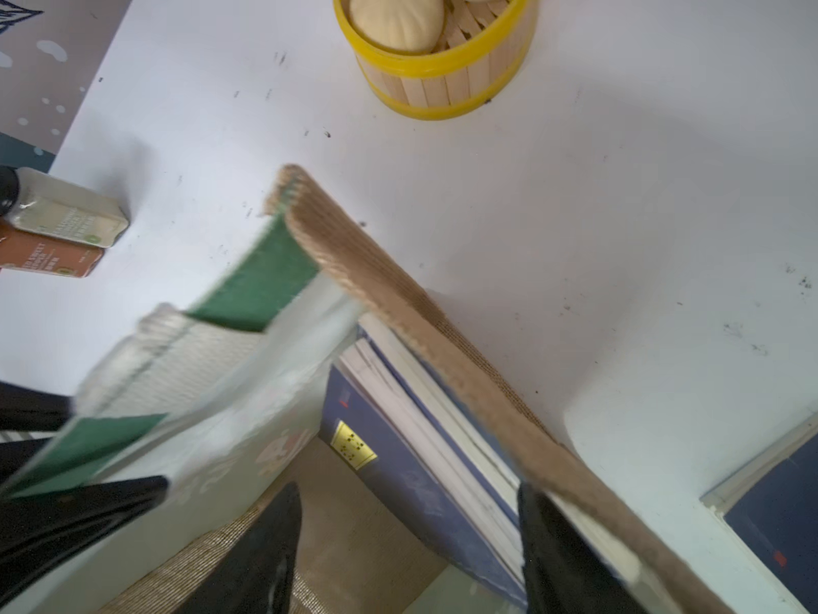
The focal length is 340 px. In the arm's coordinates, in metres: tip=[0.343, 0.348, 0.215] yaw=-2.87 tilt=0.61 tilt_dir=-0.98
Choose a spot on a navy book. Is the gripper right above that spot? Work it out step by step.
Navy book: at (816, 519)
Going straight down, the gripper lands at: (437, 448)
Error right in the image ≈ 0.224 m
Error up in the image ≈ -0.063 m
Image right, in the arm's axes = (cos(yaw), sin(yaw)) = (cos(-2.87), sin(-2.87)) = (-0.963, -0.268)
Image up, in the arm's axes = (-sin(yaw), cos(yaw)) = (0.268, -0.963)
Move = error right · image right + error up · image up = 0.224 · (-0.963, -0.268) + (-0.063) · (0.268, -0.963) = (-0.233, 0.001) m
Goal = tip + move = (0.343, 0.348) + (-0.233, 0.001) = (0.110, 0.349) m
Length of the move = √((-0.233)² + 0.001²) = 0.233 m
Lined up (within 0.02 m)? 0.233 ≥ 0.02, so no
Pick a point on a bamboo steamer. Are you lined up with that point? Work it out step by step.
Bamboo steamer: at (434, 86)
Going straight down, the gripper lands at: (437, 448)
Error right in the image ≈ -0.017 m
Error up in the image ≈ 0.232 m
Image right, in the arm's axes = (cos(yaw), sin(yaw)) = (cos(-2.87), sin(-2.87)) = (-0.963, -0.268)
Image up, in the arm's axes = (-sin(yaw), cos(yaw)) = (0.268, -0.963)
Move = error right · image right + error up · image up = -0.017 · (-0.963, -0.268) + 0.232 · (0.268, -0.963) = (0.079, -0.219) m
Goal = tip + move = (0.343, 0.348) + (0.079, -0.219) = (0.422, 0.129) m
Length of the move = √(0.079² + (-0.219)²) = 0.233 m
Lined up (within 0.02 m)? 0.233 ≥ 0.02, so no
